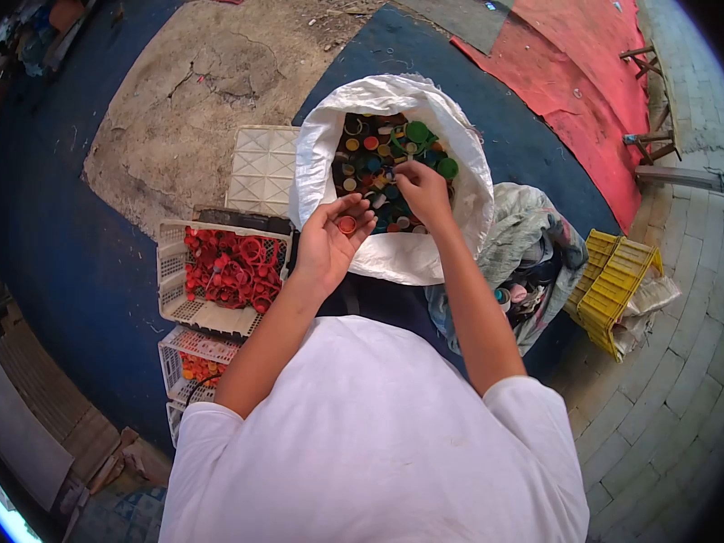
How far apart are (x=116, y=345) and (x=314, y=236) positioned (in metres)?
2.380

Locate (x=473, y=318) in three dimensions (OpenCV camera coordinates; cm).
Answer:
(15.9, 6.6, 36.8)

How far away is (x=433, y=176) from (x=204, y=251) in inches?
33.13

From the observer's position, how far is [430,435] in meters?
0.217

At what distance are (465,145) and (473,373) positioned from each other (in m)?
0.361

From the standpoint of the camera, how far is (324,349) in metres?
0.342

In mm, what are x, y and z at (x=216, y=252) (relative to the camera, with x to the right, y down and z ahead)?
(-520, -68, 901)

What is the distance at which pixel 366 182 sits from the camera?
65.0cm

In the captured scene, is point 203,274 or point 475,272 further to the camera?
point 203,274

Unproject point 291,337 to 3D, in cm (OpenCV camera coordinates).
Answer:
(-9.3, 8.8, 35.2)

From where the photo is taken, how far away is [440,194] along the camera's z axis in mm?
425

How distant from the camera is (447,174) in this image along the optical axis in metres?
0.633

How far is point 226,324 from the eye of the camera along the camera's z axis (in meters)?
0.875

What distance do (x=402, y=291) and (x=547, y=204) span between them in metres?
0.581

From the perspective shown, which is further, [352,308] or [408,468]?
[352,308]

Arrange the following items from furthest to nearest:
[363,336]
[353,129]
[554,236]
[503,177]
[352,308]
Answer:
[503,177]
[554,236]
[353,129]
[352,308]
[363,336]

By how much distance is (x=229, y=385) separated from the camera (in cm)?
33.2

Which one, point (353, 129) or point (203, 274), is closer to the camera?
point (353, 129)

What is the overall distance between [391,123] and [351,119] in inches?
3.87

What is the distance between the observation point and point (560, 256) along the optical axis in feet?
2.541

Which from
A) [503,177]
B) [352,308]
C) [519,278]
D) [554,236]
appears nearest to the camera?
[352,308]

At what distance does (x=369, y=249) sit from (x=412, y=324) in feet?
0.666

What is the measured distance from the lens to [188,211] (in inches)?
49.65
